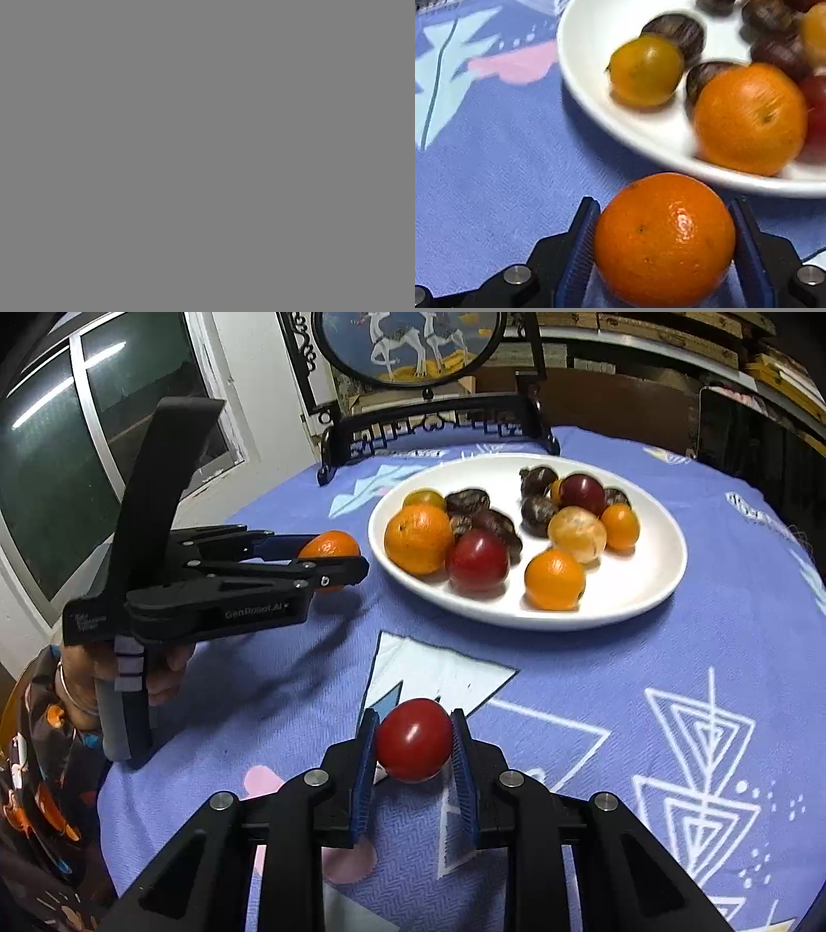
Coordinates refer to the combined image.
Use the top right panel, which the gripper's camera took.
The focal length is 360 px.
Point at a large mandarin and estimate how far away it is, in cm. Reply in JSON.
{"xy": [751, 119], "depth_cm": 12.7}
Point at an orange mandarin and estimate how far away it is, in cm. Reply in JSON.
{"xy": [665, 241], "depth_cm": 9.5}
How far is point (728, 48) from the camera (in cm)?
23.0
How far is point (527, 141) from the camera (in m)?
0.19
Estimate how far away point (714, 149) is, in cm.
13.4
